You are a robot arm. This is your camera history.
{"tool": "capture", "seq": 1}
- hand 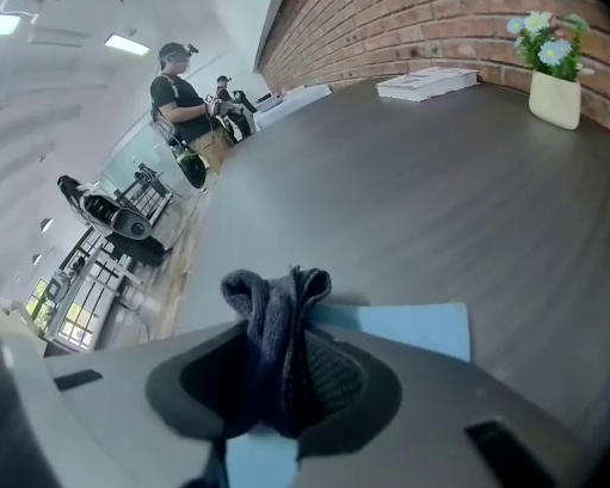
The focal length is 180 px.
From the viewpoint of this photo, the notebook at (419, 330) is 10 cm away.
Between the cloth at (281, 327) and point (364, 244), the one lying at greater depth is point (364, 244).
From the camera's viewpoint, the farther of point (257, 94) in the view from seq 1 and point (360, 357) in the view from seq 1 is point (257, 94) in the view from seq 1.
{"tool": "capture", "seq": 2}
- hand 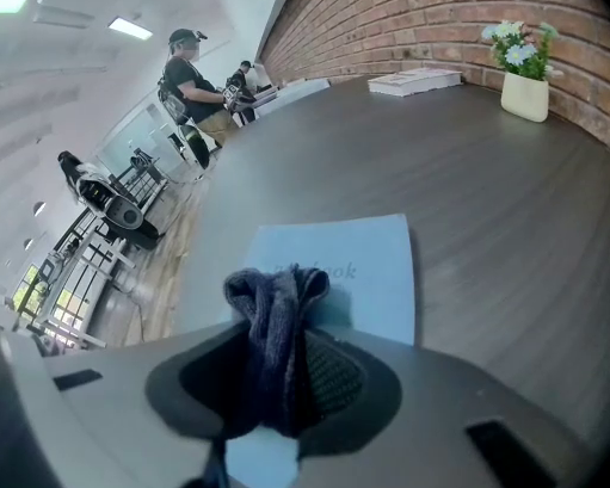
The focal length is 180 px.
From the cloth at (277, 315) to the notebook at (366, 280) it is 7 cm.
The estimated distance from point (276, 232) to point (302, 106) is 65 cm.
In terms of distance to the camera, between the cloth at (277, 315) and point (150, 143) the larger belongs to point (150, 143).
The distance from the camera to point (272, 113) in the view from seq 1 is 108 cm.
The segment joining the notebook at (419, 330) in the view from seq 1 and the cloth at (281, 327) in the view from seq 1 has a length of 8 cm.
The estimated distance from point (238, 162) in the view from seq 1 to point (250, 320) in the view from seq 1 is 55 cm.
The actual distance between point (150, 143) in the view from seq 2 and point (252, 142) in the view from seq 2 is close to 487 cm.
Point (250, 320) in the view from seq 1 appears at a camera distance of 9 cm.
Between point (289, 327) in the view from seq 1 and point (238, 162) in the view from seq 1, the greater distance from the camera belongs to point (238, 162) in the view from seq 1.
